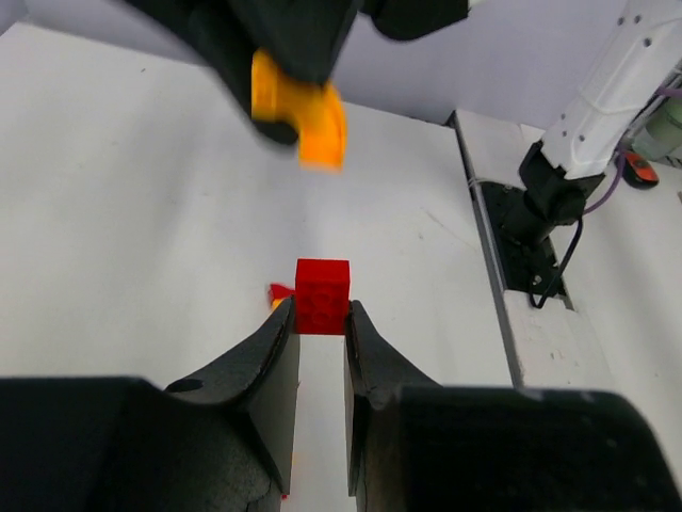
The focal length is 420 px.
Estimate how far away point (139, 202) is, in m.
0.47
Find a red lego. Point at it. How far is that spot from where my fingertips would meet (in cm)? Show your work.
Where the fingertips would meet: at (323, 308), depth ≈ 14.9 cm
Red lego: at (323, 280), depth ≈ 12.8 cm
Forward = object depth - fingertip depth = 12.8 - 14.9 = -2.1 cm
Right of the fingertips ≈ 0.1 cm
Down from the fingertips ≈ -1.1 cm
Distance = √(forward² + right² + down²) = √((-2.1)² + 0.1² + (-1.1)²) = 2.4 cm
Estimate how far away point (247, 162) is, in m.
0.55
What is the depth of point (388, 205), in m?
0.57
